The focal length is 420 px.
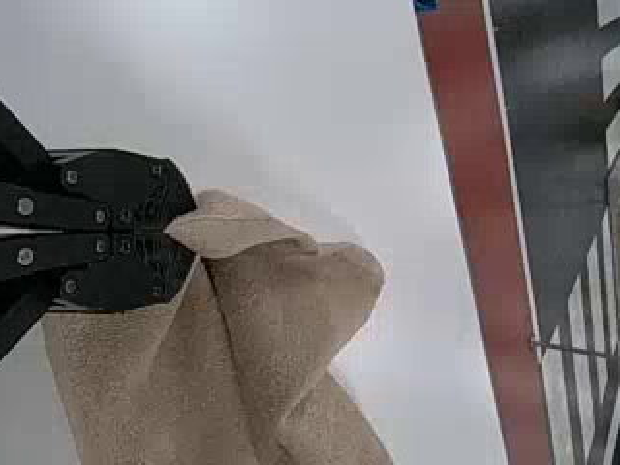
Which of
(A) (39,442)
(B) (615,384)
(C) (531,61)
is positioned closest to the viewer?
(A) (39,442)

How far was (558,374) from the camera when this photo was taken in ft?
12.222

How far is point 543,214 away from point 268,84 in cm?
368.5

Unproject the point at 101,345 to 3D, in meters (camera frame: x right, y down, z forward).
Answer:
(-0.105, 0.057, 0.220)

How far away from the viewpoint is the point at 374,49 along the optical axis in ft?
1.330

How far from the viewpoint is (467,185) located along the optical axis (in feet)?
7.769

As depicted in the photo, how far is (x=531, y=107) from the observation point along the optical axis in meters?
3.204

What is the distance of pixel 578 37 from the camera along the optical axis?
14.085ft

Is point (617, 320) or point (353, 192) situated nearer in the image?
point (353, 192)

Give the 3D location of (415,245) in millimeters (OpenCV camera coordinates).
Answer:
(118, 14, 459)

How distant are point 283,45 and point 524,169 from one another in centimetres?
321.5

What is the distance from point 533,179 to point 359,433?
343.0cm

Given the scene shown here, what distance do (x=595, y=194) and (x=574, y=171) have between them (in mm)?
1055

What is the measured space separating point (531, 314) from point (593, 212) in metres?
2.529

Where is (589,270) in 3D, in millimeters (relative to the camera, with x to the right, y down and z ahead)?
(3278, 443, 4663)

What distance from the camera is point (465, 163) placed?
2.339 metres

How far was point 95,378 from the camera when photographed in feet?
0.724

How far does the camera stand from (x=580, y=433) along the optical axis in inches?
169.15

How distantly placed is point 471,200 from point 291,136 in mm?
2282

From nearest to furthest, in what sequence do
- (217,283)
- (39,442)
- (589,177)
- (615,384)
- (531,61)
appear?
(39,442)
(217,283)
(531,61)
(589,177)
(615,384)

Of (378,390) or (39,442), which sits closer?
(39,442)

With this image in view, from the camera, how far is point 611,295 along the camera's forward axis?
5.615m

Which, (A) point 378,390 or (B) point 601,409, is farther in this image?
(B) point 601,409
